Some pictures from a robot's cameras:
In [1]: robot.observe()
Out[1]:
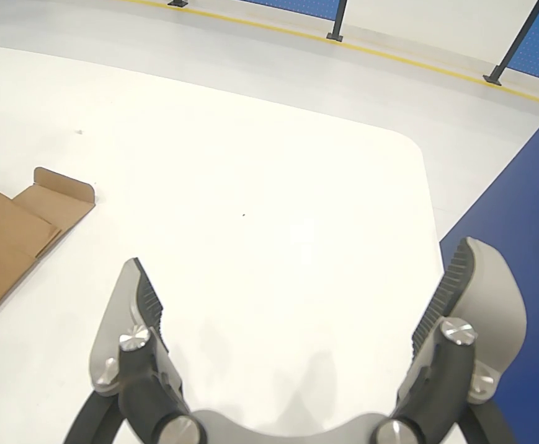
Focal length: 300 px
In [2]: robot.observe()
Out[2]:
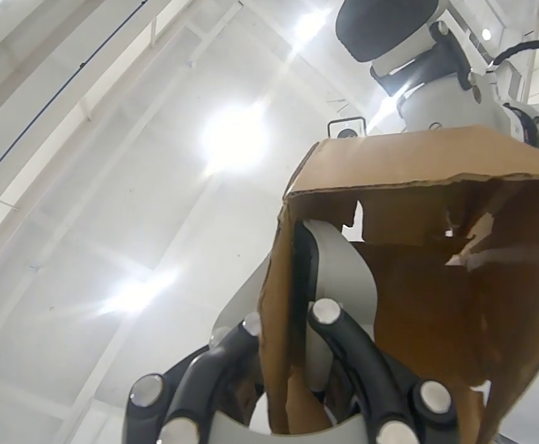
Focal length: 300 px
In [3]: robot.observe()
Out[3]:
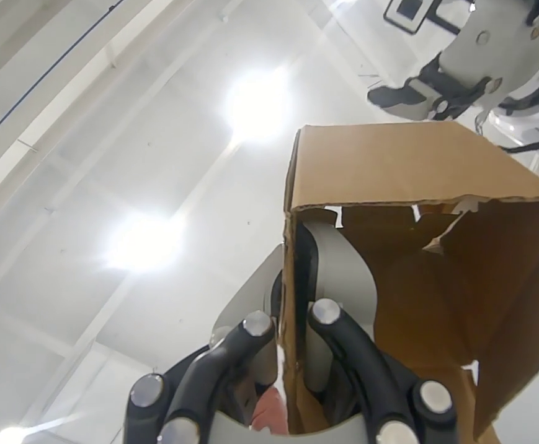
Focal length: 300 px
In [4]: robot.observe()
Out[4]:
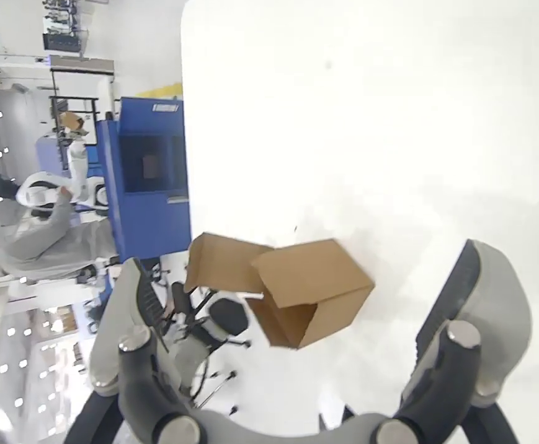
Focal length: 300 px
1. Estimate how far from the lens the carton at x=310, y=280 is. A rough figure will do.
0.3 m from the camera.
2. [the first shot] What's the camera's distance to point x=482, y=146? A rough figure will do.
Close to 1.9 m.
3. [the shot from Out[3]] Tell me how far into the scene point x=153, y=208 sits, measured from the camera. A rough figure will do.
4.0 m or so.
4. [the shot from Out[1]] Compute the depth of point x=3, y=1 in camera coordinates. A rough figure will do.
That's 2.7 m.
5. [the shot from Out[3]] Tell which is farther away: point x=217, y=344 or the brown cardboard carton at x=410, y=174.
The brown cardboard carton at x=410, y=174, I'd say.
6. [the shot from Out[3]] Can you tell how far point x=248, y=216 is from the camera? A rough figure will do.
It's roughly 4.1 m from the lens.
